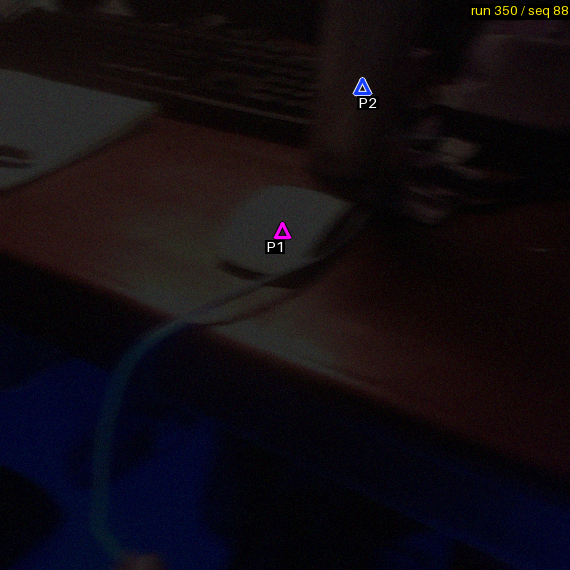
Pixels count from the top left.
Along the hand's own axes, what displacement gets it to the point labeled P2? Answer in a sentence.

From the current fingertip position, the point labeled P2 is reached by moving 120mm to the right, 16mm up and 390mm forward.

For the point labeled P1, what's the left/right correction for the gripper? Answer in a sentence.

The left-right offset of the point labeled P1 with respect to the end effector is 58mm to the right.

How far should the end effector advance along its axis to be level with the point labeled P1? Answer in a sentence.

Along the gripper's pointing direction, the point labeled P1 lies ahead of the fingertips by 294mm.

